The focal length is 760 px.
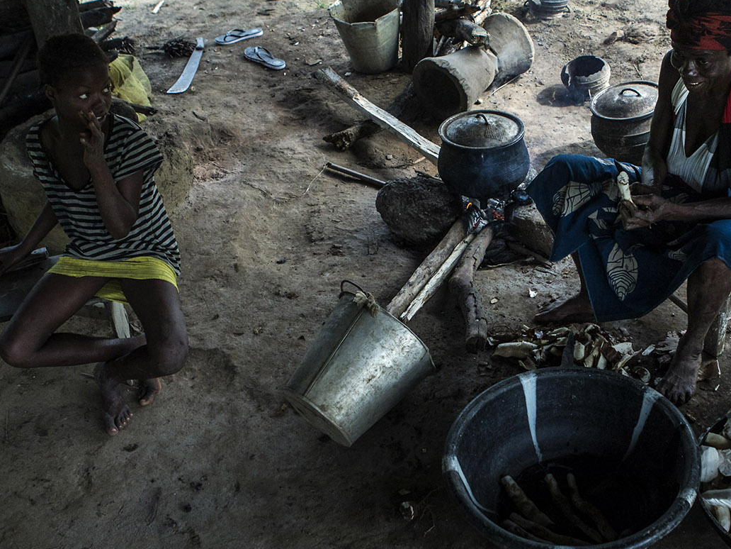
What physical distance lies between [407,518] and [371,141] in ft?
10.7

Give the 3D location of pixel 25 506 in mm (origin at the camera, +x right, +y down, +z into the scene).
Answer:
(-1336, 915, 3162)

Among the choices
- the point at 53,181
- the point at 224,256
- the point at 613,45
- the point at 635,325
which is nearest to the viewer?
the point at 53,181

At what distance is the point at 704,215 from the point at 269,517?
2.08 m

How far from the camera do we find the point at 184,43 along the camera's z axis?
272 inches

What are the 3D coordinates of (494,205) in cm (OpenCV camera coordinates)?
(75, -40, 430)

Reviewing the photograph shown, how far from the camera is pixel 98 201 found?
117 inches

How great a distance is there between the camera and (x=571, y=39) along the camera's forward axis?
6.72 meters

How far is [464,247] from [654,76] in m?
3.06

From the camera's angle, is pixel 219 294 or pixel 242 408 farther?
pixel 219 294

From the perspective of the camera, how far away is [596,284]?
3.31m

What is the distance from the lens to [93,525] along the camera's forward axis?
3054 millimetres

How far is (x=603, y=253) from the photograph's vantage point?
3251mm

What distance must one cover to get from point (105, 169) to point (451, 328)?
179 cm

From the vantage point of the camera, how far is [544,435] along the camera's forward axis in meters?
2.85

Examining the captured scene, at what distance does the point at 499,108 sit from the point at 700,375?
3.25m

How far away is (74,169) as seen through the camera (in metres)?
3.06

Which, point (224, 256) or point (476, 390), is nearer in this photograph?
point (476, 390)

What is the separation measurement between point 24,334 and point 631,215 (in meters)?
2.45

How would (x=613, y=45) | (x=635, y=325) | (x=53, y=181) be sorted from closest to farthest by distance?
(x=53, y=181)
(x=635, y=325)
(x=613, y=45)

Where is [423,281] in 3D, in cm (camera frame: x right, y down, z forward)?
(30, 3, 386)

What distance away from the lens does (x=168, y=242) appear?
128 inches

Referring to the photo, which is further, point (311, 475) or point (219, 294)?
point (219, 294)
